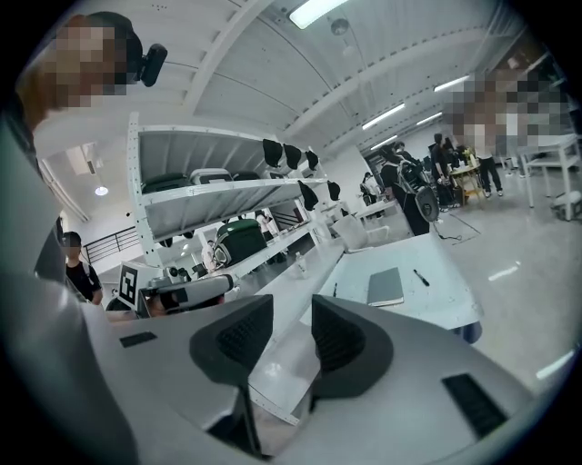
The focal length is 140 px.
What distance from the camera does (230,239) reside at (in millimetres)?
731

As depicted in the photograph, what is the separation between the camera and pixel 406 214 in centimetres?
159.7

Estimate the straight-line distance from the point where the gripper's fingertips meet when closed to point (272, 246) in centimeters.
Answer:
67.0

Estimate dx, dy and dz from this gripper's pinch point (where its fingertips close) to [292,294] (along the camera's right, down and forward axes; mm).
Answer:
(10, 412, 815)

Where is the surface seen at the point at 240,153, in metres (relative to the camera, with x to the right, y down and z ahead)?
(-0.461, -0.680, 1.097)

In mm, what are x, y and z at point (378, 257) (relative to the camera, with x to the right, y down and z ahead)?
(576, 186, 813)

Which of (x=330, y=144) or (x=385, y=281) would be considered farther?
(x=330, y=144)

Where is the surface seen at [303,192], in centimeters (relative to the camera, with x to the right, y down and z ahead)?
(9.8, -31.8, 116.2)

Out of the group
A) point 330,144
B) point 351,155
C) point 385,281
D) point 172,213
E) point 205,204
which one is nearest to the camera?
point 385,281

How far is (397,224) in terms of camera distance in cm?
279.8

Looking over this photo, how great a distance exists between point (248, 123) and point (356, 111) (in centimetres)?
267.2

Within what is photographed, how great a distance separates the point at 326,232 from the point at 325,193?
3656 millimetres

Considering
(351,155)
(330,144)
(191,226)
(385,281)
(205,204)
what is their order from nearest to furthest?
(385,281)
(205,204)
(191,226)
(330,144)
(351,155)

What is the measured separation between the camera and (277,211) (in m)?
5.943

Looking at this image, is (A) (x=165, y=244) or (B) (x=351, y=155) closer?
(A) (x=165, y=244)

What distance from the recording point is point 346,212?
5.847 ft

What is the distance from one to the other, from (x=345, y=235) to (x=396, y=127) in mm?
6172

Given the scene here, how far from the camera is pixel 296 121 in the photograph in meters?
2.290

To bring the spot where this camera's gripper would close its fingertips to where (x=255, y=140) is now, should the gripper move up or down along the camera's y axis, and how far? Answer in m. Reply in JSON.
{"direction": "up", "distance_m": 0.778}

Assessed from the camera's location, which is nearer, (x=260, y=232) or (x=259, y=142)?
(x=260, y=232)

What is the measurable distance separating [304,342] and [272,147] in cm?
124.7

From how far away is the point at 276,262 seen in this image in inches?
160.35

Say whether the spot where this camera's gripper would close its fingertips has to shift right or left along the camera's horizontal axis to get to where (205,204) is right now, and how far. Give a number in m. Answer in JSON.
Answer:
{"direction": "left", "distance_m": 0.532}

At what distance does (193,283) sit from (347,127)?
4.692 meters

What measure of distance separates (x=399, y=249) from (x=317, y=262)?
0.781 m

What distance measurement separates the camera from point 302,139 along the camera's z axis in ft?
10.333

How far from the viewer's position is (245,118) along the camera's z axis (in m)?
1.769
